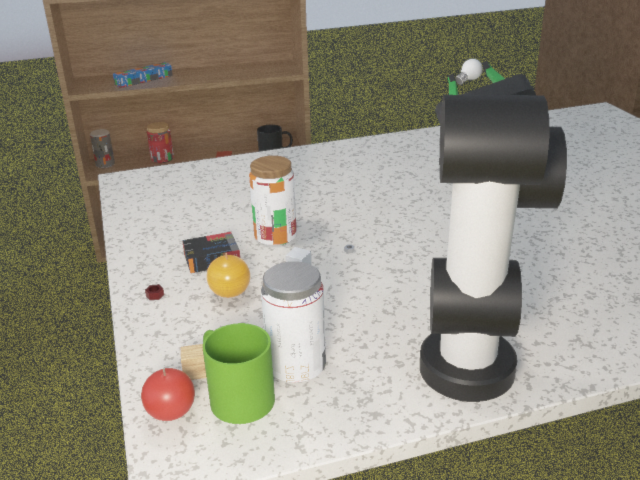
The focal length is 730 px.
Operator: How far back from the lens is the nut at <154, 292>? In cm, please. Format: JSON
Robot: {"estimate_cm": 115.5}
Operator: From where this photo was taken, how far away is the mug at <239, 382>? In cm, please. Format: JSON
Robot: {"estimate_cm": 88.0}
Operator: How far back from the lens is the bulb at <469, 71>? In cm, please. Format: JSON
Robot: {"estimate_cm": 107.4}
